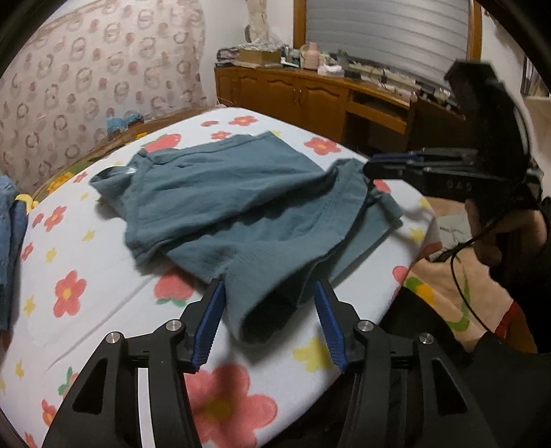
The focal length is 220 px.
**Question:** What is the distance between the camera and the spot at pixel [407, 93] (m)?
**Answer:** 1.054 m or so.

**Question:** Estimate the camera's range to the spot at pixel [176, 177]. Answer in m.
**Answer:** Its depth is about 0.204 m.

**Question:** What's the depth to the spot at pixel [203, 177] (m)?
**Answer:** Depth: 0.208 m.

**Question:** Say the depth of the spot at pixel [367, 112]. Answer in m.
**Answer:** Around 1.069 m.

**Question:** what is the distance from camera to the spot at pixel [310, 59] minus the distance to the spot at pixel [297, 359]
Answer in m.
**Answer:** That's about 1.194 m.

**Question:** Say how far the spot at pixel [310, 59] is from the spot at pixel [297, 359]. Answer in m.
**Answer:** 1.833 m or so.

